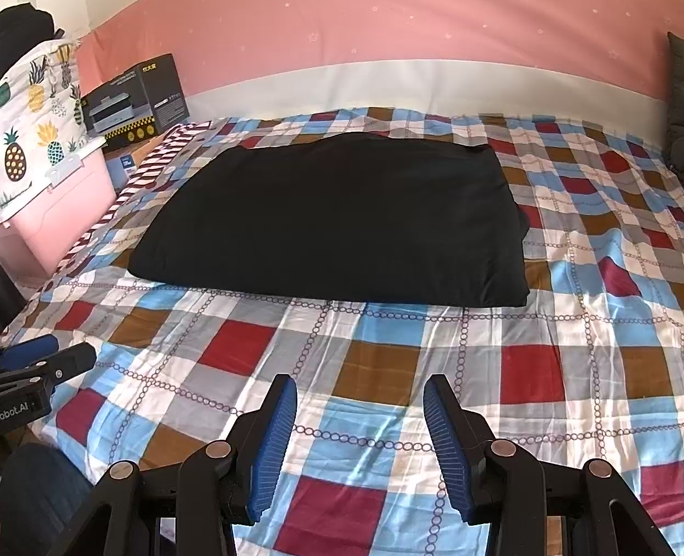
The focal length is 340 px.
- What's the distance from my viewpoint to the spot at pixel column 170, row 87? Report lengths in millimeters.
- 895 millimeters
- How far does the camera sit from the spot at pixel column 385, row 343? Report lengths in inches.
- 14 inches
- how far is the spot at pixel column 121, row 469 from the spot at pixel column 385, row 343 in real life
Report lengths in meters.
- 0.30 meters
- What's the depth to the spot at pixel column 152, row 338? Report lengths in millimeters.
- 376 millimeters
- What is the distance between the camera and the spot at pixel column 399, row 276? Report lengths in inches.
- 14 inches
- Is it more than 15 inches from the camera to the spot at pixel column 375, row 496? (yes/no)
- no
